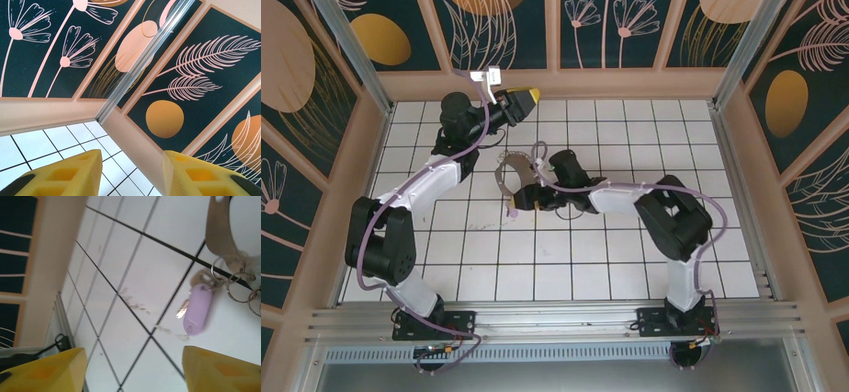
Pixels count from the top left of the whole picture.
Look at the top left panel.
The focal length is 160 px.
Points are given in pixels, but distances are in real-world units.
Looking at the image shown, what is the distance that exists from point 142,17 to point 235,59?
40.4 centimetres

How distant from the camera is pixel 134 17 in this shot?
21.68 inches

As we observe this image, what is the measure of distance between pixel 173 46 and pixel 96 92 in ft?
1.331

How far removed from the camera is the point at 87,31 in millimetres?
452

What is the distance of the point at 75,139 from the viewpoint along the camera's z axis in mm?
608

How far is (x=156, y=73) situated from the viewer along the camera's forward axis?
76.9 cm

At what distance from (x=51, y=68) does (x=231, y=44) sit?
2.183 feet

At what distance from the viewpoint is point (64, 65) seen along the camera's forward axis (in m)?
0.473

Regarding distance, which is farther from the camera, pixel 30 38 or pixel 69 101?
pixel 69 101

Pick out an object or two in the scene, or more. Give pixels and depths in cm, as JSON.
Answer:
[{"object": "aluminium corner post", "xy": [138, 65], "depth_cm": 78.1}]

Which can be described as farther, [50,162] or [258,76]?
[258,76]

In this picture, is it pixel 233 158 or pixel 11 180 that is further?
pixel 233 158

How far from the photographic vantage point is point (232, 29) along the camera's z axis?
637 millimetres

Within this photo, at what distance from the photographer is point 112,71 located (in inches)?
26.97

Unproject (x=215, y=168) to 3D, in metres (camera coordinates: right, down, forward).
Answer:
(0.037, 0.030, 0.069)

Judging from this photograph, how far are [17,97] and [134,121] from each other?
52.3 cm

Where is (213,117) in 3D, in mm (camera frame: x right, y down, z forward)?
(347, 78, 667)

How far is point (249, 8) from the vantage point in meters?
0.614
